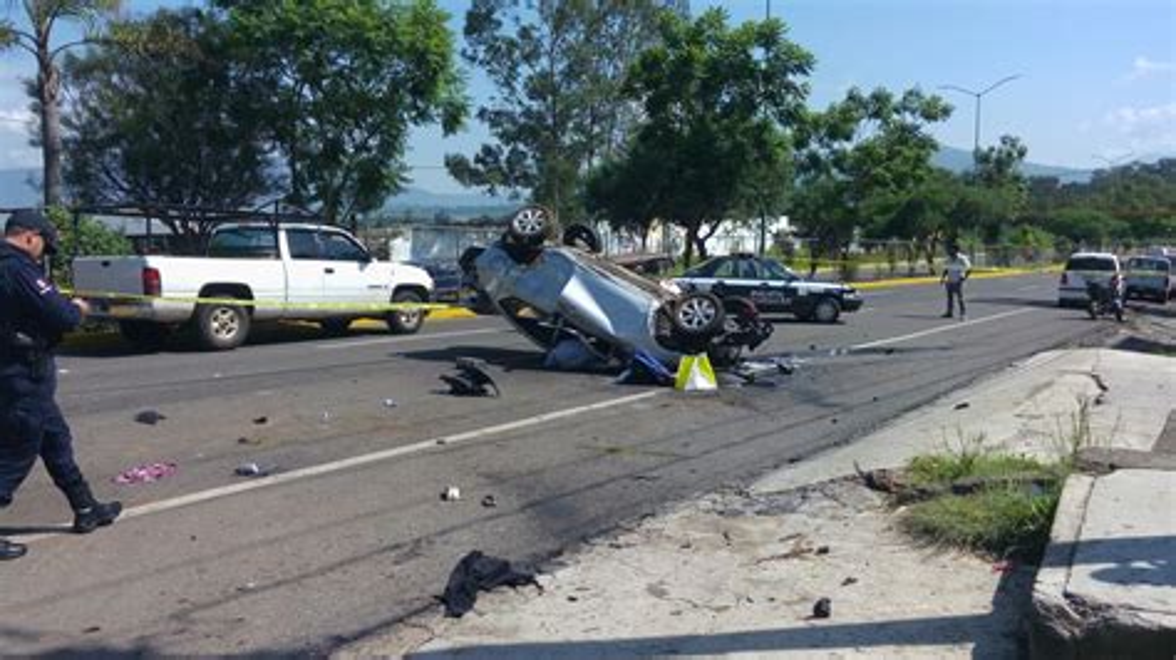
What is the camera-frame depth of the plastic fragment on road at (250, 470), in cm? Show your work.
Opposite edges: (233, 470), (272, 470)
Physical size across the view ≈ 27.3 cm
Size in the image = 272 − 233 = 39 px
Focal length ≈ 1230 px
Distance from the camera = focal length × physical size / size in the image = 1230 × 27.3 / 39 = 861.0 cm
